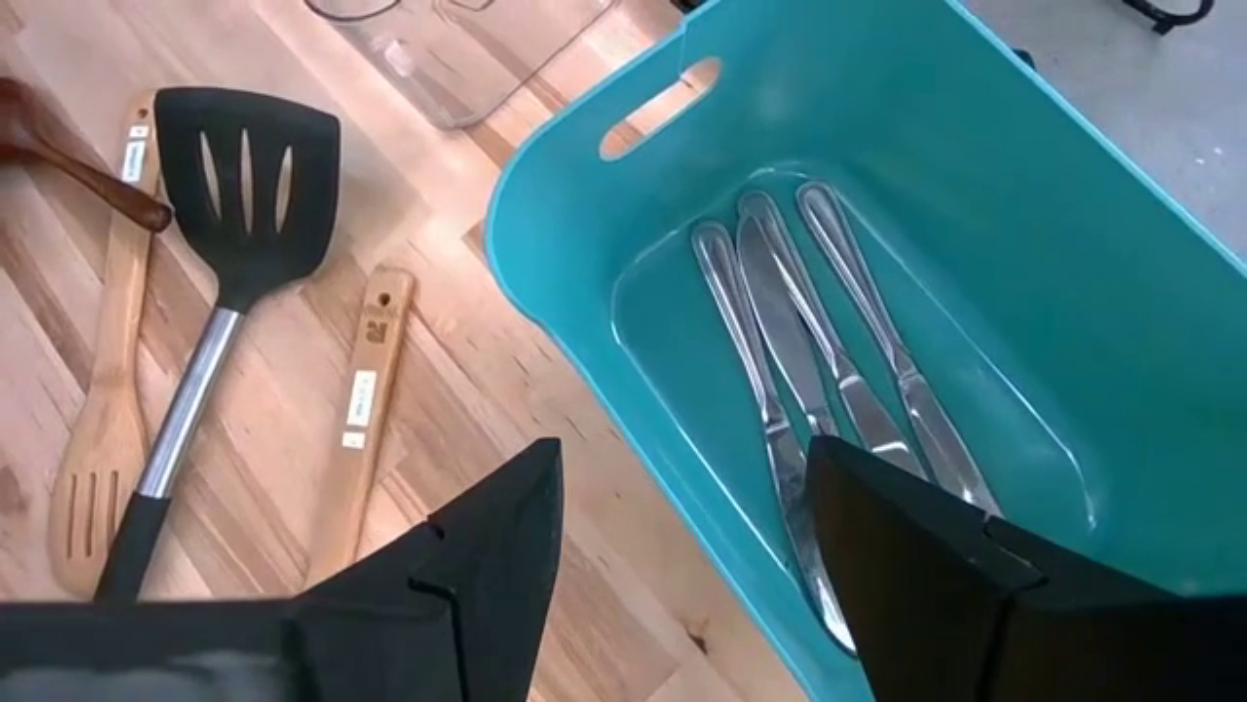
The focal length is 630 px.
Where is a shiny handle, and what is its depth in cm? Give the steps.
Position in the image: (223, 328)
Edge pixels: (151, 496), (228, 310)
Size in pixels = sqrt((228 - 151)^2 + (496 - 310)^2) = 201 px
True size: about 10.6 cm
Depth = focal length * true size / size in pixels = 630 * 10.6 / 201 = 33.2 cm
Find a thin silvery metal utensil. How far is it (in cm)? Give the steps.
Position in the image: (712, 242)
Edge pixels: (706, 222), (845, 648)
Size in pixels = sqrt((845 - 706)^2 + (648 - 222)^2) = 448 px
True size: about 21.7 cm
Depth = focal length * true size / size in pixels = 630 * 21.7 / 448 = 30.5 cm
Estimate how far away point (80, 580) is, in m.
0.33
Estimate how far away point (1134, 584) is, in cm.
6.0
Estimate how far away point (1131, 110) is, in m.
1.19
